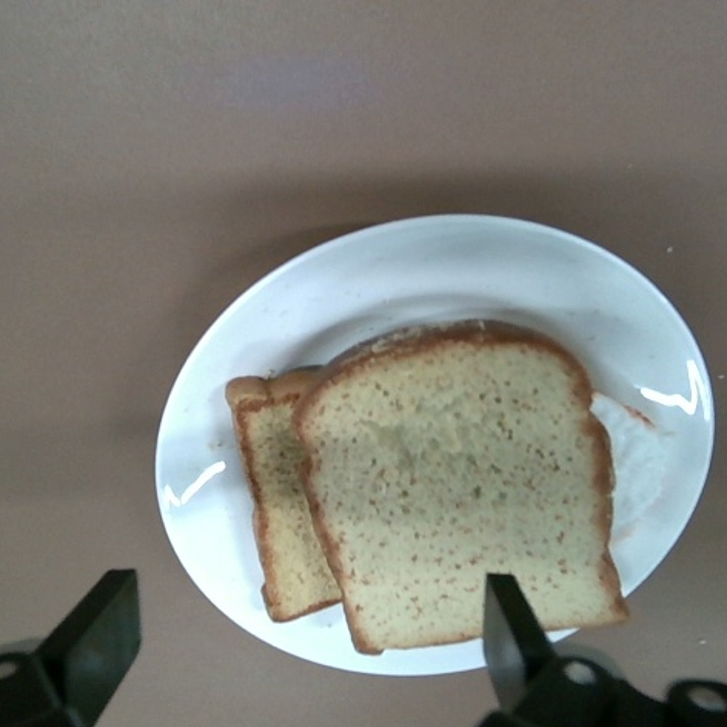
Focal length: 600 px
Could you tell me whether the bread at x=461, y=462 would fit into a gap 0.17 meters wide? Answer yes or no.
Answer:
yes
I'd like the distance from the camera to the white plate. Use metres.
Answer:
0.209 meters
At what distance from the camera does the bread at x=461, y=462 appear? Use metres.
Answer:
0.207 meters
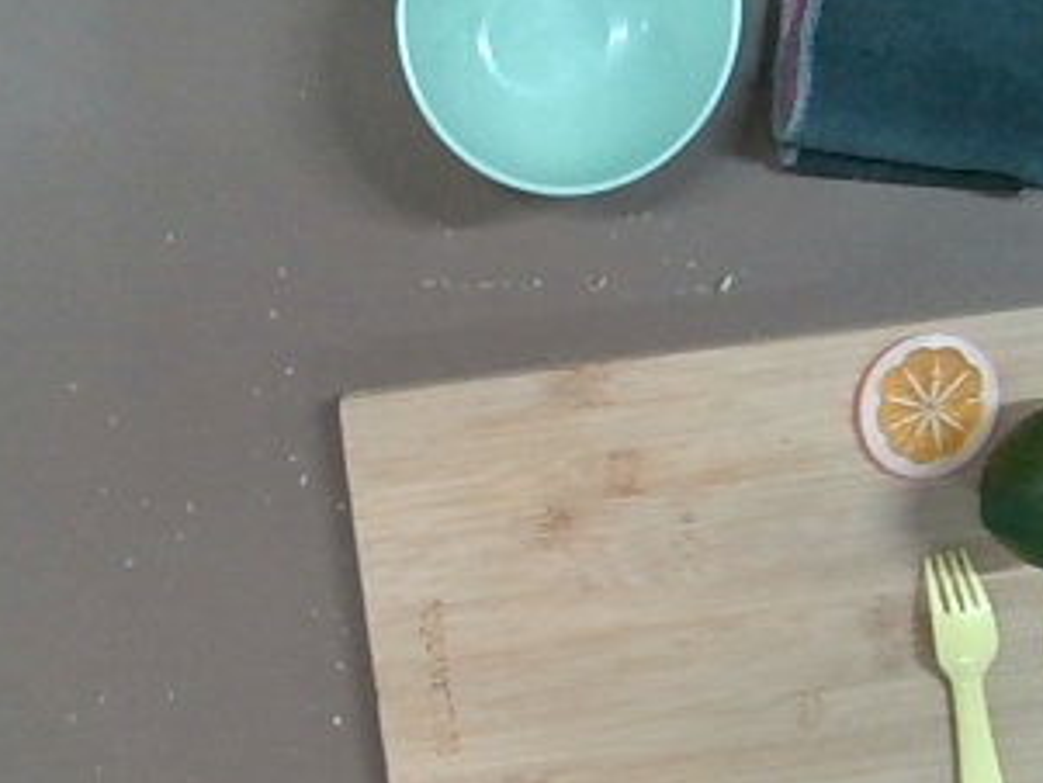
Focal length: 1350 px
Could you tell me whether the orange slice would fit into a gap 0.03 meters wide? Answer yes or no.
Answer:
no
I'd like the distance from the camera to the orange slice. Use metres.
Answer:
0.532 meters
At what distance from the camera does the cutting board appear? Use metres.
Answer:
0.559 meters
